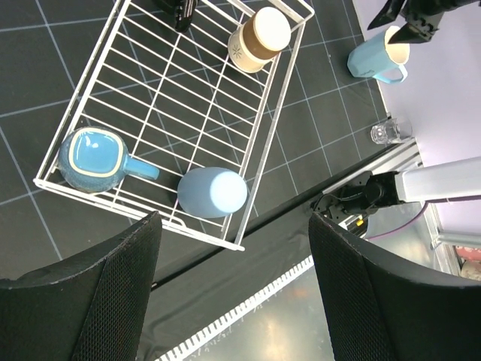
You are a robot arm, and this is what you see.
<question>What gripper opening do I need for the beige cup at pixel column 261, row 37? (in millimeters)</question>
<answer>65 millimeters</answer>
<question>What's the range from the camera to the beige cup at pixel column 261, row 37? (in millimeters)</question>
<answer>433 millimeters</answer>
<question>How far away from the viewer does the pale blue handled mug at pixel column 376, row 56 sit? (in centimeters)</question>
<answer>61 centimeters</answer>
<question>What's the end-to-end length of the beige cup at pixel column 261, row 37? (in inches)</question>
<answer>4 inches</answer>
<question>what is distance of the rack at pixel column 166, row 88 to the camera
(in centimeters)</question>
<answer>49 centimeters</answer>
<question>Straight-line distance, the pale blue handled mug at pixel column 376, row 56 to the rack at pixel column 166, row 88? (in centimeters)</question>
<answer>44 centimeters</answer>
